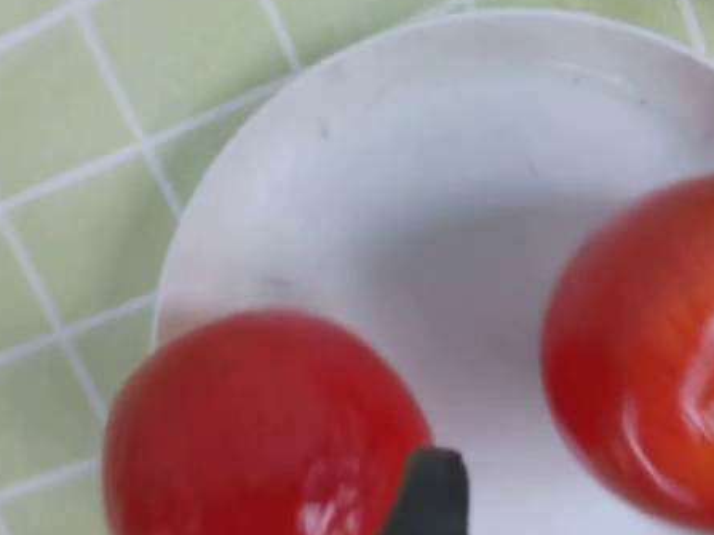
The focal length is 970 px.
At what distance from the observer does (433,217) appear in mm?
264

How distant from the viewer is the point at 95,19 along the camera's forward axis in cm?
27.8

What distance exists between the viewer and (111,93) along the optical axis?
0.280 m

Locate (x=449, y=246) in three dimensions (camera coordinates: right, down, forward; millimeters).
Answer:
(25, -6, 264)

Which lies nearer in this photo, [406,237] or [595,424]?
[595,424]

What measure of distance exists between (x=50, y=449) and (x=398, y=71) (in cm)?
15.7

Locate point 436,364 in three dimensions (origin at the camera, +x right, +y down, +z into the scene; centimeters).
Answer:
(2.2, 2.7, 26.9)

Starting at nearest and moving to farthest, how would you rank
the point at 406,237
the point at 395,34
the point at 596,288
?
1. the point at 596,288
2. the point at 395,34
3. the point at 406,237

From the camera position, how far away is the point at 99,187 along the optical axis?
0.285 m

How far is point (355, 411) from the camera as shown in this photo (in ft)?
0.687

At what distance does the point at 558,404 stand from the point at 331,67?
10.2 centimetres

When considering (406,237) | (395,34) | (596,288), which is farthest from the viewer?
(406,237)

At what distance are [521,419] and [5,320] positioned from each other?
157mm

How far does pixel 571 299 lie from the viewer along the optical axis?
0.663ft

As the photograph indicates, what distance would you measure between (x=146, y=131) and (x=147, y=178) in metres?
0.013

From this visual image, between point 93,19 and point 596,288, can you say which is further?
point 93,19

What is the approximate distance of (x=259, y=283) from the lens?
275 millimetres

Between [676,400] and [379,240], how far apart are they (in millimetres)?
104

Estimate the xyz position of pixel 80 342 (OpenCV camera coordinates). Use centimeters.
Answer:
(-8.3, 2.3, 29.3)

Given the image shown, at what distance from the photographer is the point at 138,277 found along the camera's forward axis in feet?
0.940

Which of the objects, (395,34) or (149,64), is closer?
(395,34)

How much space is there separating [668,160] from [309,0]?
4.07 inches

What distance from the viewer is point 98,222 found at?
28.7 cm
